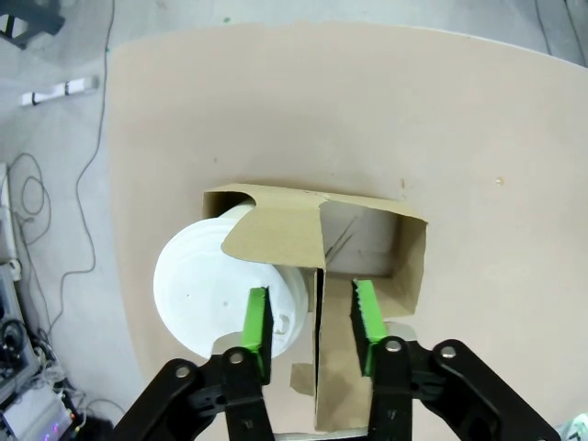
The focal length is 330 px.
What's the front-to-back distance from the surface at 143,409 to the surface at 514,341, relative to the camera (centimetres)? Round it. Number only.
28
Between the surface at 118,217 and the surface at 103,250, which is further from where the shot was taken?
surface at 103,250
the depth at the surface at 280,179 (centimetres)? Round it. Number only.
34
Is the surface at 51,209 nearer than 300 centimetres to the camera or not?
yes
Find the real distance, not the image one, between the surface at 514,341 and the surface at 51,209. I need it in centimetres. Round it. Number only.
176
Could you check if the surface at 113,390 is closer to the camera than 200 centimetres?
yes
